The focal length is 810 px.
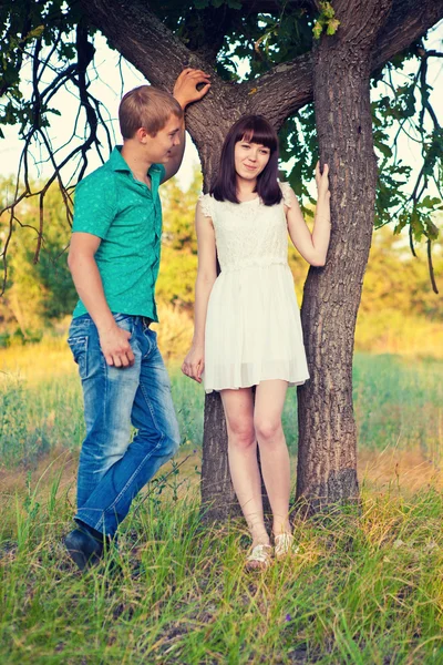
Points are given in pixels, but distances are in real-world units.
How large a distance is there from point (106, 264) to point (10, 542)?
5.28 ft

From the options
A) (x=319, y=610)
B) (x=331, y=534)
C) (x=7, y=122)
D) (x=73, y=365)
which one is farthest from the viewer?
(x=73, y=365)

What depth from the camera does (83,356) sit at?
3.32 m

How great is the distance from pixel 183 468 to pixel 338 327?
295 cm

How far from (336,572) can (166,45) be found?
2755 millimetres

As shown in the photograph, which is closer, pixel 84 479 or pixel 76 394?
pixel 84 479

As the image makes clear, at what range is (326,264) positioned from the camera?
156 inches

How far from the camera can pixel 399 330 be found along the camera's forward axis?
23234 millimetres

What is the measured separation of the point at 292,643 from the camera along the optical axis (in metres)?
2.96

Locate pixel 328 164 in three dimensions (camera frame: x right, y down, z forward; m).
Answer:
(0.52, -0.81, 3.95)

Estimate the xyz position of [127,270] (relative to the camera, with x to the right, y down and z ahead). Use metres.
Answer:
(-0.39, -0.26, 3.41)

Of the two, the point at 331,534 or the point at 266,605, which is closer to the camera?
the point at 266,605

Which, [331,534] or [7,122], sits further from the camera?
[7,122]

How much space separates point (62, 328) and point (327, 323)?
16.4m

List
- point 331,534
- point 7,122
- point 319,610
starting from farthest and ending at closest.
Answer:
1. point 7,122
2. point 331,534
3. point 319,610

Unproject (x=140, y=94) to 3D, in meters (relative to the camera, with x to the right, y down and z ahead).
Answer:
(-0.35, -1.02, 3.48)

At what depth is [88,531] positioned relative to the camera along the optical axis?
336 cm

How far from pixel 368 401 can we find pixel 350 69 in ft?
19.5

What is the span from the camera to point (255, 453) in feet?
12.2

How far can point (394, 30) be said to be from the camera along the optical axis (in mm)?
4219

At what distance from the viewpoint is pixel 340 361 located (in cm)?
397

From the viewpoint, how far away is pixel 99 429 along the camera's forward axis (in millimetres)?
3344

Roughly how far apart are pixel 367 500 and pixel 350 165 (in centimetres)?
165
